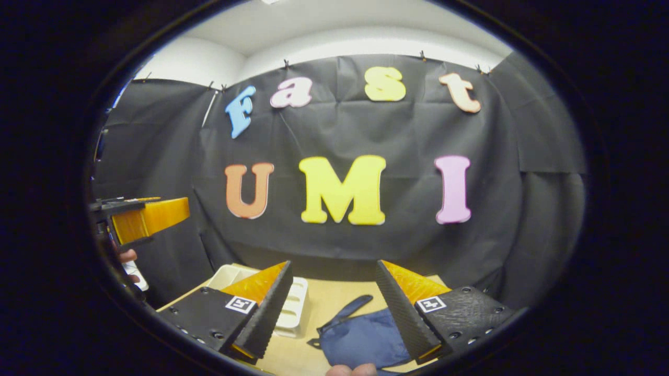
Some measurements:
Question: What's the depth to the surface at x=286, y=91?
Answer: ~25.7 inches

Question: Find the distance between the surface at x=303, y=150 and the surface at x=272, y=261.
Answer: ~25.4 inches

Question: Next, the distance between the surface at x=366, y=300 and the surface at x=241, y=126.
Answer: ~43.7 inches

Question: Pick the farther one: the surface at x=241, y=126 or the surface at x=366, y=300.
Answer: the surface at x=241, y=126

